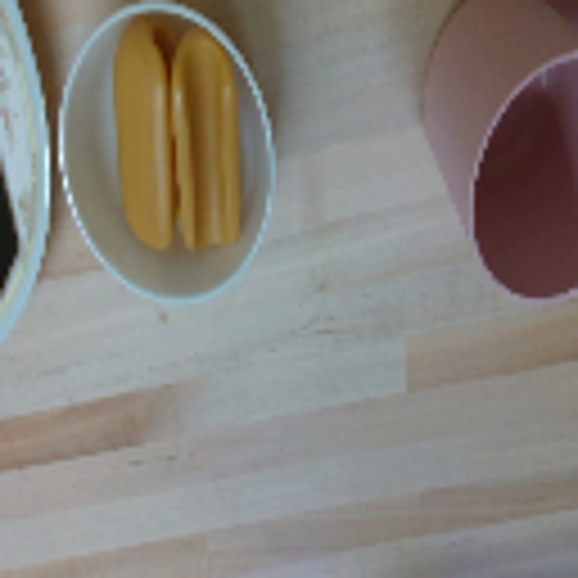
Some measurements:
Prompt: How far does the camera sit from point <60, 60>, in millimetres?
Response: 304

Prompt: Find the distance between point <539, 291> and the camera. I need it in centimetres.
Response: 25.0

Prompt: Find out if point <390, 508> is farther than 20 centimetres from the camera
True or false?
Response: True

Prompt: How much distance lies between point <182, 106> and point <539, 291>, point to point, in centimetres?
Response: 18.0

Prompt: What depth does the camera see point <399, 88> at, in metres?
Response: 0.317

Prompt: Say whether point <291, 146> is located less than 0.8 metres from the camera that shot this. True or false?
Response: True

